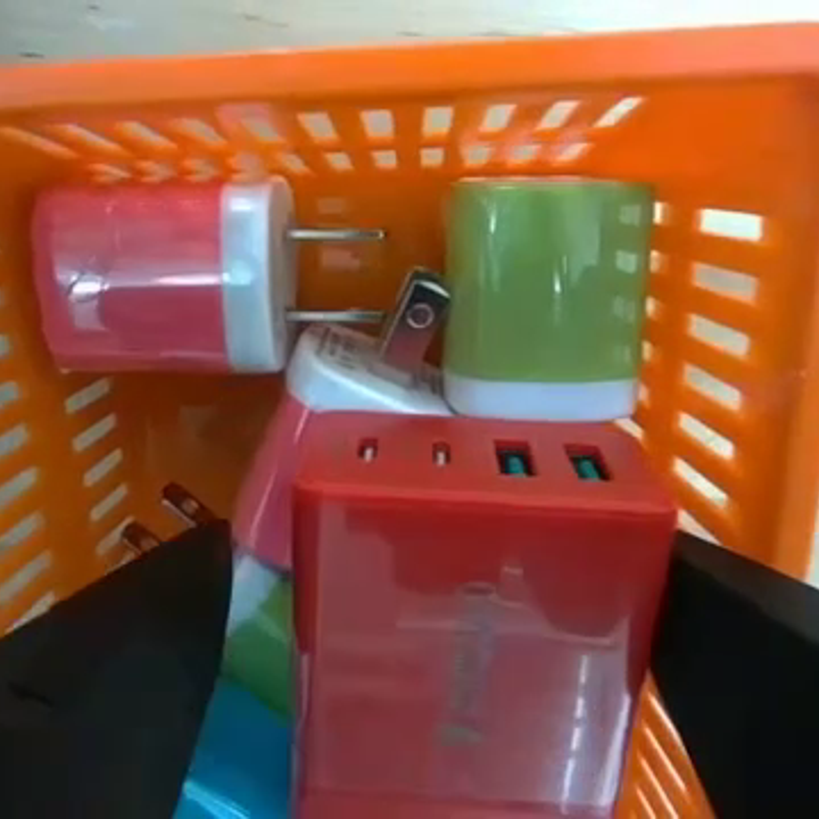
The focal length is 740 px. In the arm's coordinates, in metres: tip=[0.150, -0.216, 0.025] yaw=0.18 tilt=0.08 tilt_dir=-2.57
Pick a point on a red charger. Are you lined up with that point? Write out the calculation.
Red charger: pixel (483, 526)
Where the gripper would land: (434, 544)
Offset right in the image ≈ 0.004 m
Offset up in the image ≈ 0.019 m
Image right, in the arm's axes = (cos(yaw), sin(yaw)) = (cos(0.18), sin(0.18)) = (0.984, 0.179)
Image up, in the arm's axes = (-sin(yaw), cos(yaw)) = (-0.179, 0.984)
Move = offset right × image right + offset up × image up = 0.004 × (0.984, 0.179) + 0.019 × (-0.179, 0.984) = (0.001, 0.019) m
New position = tip + move = (0.150, -0.216) + (0.001, 0.019) = (0.151, -0.197) m
Distance to move = √(0.001² + 0.019²) = 0.019 m
Lined up (within 0.02 m)? 0.019 < 0.02, so yes
